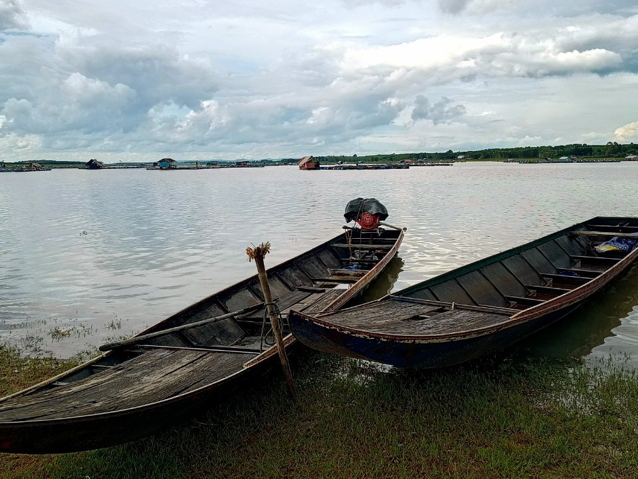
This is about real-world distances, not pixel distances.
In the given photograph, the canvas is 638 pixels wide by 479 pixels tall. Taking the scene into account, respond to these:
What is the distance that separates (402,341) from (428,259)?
11700 mm

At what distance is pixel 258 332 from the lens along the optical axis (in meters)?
8.98

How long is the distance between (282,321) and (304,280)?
10.7ft

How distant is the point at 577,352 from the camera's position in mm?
9136

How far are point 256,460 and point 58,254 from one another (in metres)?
16.4

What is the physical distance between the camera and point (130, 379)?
244 inches

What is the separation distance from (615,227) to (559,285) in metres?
7.22

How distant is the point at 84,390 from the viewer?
19.0 feet

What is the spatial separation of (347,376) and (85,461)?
3784mm

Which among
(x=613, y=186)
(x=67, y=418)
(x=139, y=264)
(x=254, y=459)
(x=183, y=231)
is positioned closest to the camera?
(x=67, y=418)

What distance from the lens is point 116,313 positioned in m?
12.0

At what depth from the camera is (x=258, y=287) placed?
10.4 metres

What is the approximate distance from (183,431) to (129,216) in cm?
2738

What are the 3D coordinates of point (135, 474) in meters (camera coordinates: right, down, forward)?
(-1.99, 2.55, 5.41)

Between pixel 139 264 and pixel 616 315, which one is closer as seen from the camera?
pixel 616 315

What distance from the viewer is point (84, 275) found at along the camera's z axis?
15.7 meters

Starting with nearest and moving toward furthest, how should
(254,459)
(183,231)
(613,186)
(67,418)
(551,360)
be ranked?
(67,418), (254,459), (551,360), (183,231), (613,186)

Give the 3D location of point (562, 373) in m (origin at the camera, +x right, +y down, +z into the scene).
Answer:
(3.87, 2.13, 7.99)

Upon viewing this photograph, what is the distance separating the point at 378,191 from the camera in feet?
172

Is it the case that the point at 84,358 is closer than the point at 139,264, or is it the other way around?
the point at 84,358

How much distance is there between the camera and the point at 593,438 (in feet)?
19.6

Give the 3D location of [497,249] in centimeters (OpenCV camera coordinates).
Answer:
(676, 37, 1903)
